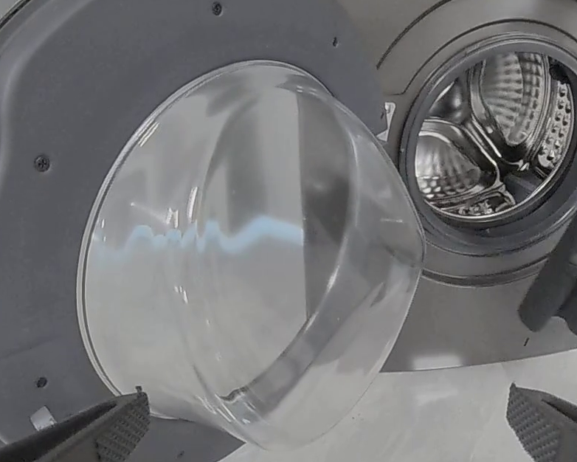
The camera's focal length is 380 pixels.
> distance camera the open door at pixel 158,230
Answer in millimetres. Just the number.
199
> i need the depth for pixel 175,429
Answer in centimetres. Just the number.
28.3
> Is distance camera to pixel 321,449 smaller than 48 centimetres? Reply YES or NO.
NO
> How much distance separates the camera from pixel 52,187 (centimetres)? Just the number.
16.8
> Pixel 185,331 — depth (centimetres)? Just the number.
20.2
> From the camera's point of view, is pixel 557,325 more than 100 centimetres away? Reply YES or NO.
NO
